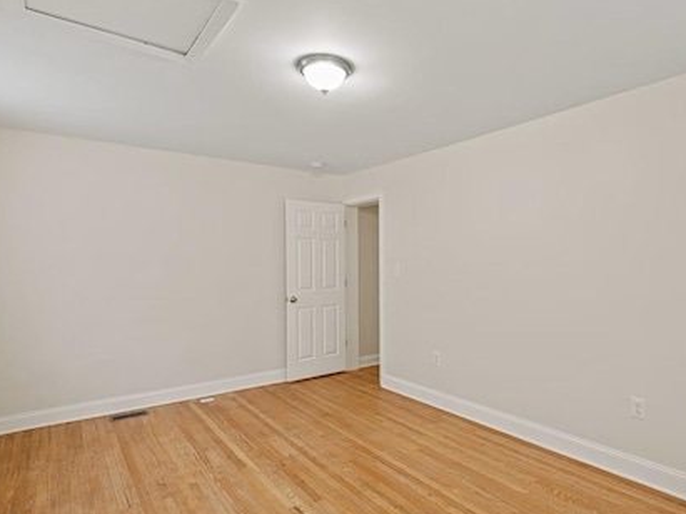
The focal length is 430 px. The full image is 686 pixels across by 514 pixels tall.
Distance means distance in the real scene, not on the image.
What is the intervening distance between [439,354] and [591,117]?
241cm

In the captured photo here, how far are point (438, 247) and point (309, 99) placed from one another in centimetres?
184

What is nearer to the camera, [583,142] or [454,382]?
[583,142]

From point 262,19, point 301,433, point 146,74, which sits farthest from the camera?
point 301,433

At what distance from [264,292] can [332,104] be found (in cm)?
260

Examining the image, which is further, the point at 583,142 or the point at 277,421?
the point at 277,421

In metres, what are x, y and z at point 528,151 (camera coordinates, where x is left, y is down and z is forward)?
(-1.45, -0.82, 3.19)

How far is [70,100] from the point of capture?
3245 millimetres

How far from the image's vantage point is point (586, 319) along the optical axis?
108 inches

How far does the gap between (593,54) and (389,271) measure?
119 inches

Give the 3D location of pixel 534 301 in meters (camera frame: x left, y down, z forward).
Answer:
(-1.48, 0.34, 3.10)

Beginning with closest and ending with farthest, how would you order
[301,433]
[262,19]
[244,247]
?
[262,19] → [301,433] → [244,247]

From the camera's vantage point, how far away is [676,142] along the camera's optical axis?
2.26 meters

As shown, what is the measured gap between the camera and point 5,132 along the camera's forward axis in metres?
4.01

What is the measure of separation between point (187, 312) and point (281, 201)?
158 centimetres

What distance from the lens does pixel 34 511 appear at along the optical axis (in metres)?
2.61

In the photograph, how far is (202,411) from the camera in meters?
4.20

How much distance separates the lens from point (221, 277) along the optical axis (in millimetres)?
4836

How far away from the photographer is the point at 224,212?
486 centimetres

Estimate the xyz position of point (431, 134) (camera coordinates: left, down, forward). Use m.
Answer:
(-0.79, -1.05, 3.67)

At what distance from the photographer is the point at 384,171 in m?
4.83

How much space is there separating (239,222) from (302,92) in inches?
91.9

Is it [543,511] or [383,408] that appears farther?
[383,408]
